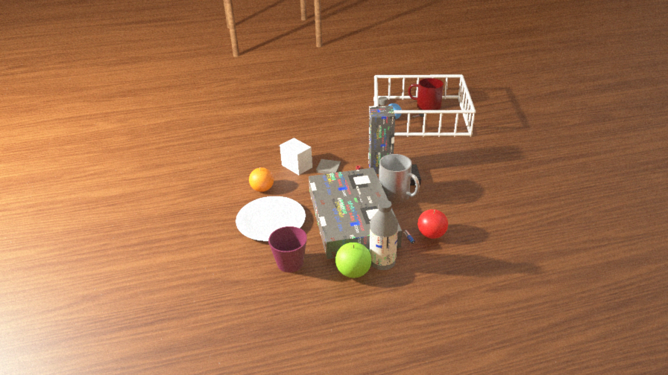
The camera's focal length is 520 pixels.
- Camera distance of the bottle seen at (383, 236) (feet)?
- The camera is 3.9 feet from the bottle seen at (383, 236).
- Length of the straight line joining the plate seen at (269, 216) and the spot at (270, 295) (feet)?
- 0.9 feet
- Estimate the real-world distance between the box seen at (380, 134) and the bottle seen at (383, 236). Use feet.
- Straight line: 1.3 feet.
- How far is the spot at (311, 228) from where the picture was taken (feet)?
- 4.5 feet or so.
- Is the box seen at (380, 134) nearer than 8 feet to the camera or not? Write 1 for yes and 0 for no.
- 1
- What's the camera's distance to the plate seen at (269, 216) (feet)?
- The camera is 4.7 feet from the plate seen at (269, 216).
- Checking: how far is the spot at (630, 81) from my camera right now (feet)?
- 6.7 feet from the camera.
- Compare the spot at (270, 295) with the tile seen at (328, 167): which one is closer to the camera?
- Looks like the spot at (270, 295).
